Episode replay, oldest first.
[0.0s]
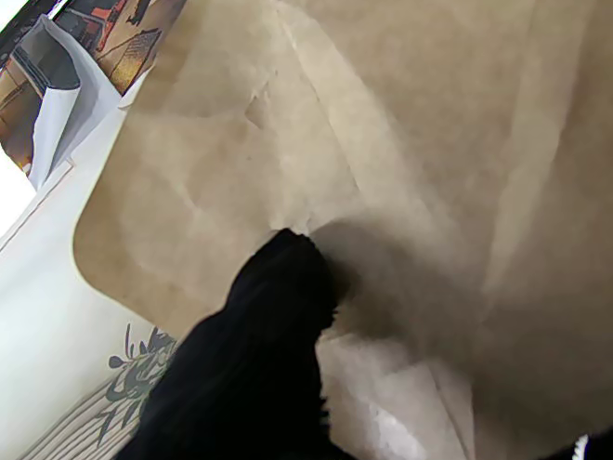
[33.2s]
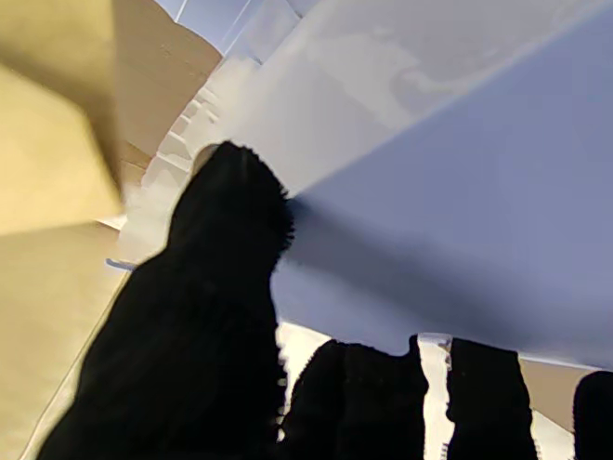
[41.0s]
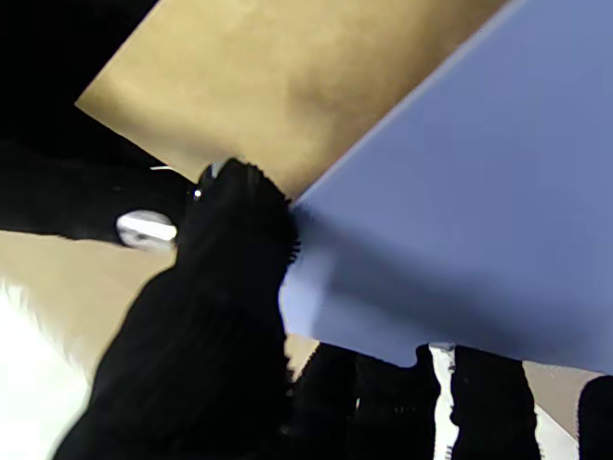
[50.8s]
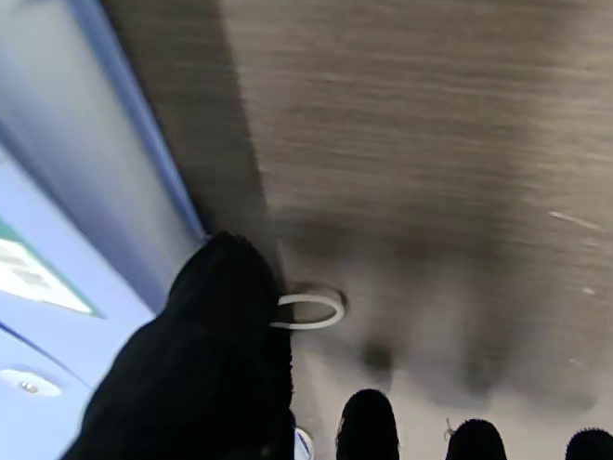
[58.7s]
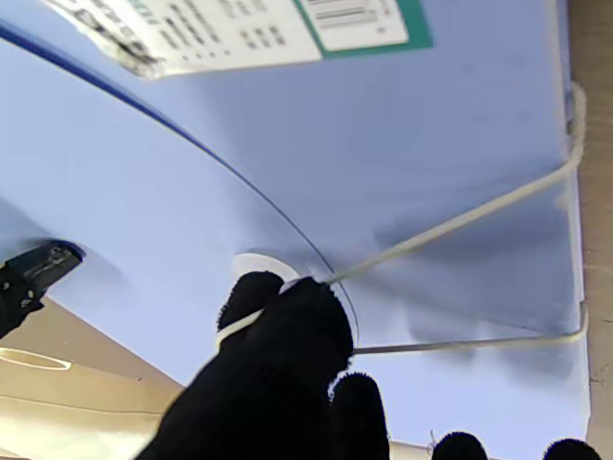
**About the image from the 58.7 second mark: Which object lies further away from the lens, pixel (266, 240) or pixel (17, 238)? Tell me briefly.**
Pixel (17, 238) is deeper.

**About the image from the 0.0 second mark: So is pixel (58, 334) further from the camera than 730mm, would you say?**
Yes.

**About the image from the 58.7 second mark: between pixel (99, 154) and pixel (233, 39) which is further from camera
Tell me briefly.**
Probably pixel (99, 154).

